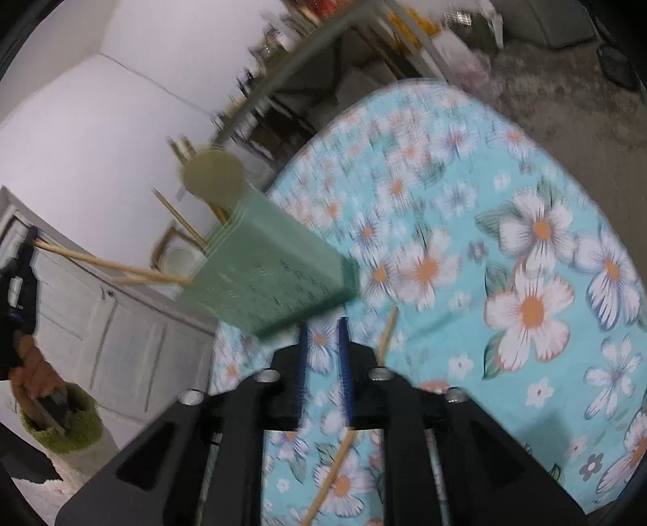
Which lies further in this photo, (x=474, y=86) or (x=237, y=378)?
(x=474, y=86)

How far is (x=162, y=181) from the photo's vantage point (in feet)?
4.722

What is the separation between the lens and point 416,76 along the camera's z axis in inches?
41.53

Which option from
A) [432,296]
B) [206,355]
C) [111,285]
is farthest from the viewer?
[206,355]

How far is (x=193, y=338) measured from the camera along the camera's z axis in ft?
5.152

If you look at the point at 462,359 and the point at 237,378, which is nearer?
the point at 462,359

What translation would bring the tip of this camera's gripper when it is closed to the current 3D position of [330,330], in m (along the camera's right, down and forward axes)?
(0.010, 0.028, 0.121)

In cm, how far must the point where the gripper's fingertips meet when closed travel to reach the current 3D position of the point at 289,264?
9.8

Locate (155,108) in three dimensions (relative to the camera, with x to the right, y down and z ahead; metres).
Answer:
(-1.450, -1.400, 1.488)

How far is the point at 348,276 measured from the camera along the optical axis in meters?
0.259

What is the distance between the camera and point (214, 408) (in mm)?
62

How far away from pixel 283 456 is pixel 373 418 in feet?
0.706

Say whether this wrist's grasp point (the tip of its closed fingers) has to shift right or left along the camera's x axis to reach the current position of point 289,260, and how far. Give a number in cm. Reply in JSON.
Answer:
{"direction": "left", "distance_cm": 2.7}

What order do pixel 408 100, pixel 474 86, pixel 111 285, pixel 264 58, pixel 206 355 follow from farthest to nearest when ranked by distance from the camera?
pixel 206 355
pixel 111 285
pixel 474 86
pixel 264 58
pixel 408 100

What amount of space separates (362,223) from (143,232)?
1.524 m

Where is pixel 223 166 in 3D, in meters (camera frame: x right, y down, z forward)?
(-0.075, -0.078, 0.171)

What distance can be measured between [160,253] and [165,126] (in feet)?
3.831

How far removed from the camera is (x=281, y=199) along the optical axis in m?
0.522

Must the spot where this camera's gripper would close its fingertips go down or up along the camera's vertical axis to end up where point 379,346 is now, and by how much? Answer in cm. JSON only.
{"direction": "down", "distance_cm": 3.0}

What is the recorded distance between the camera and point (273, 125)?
150.0 centimetres

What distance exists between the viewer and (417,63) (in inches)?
38.55

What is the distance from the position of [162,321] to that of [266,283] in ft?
5.341

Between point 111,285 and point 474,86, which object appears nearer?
point 474,86

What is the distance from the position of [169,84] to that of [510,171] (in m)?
2.677

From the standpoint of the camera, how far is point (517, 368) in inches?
4.29

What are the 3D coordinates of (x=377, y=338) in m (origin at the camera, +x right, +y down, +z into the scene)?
(0.049, 0.061, 0.206)

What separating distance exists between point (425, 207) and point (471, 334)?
0.433 feet
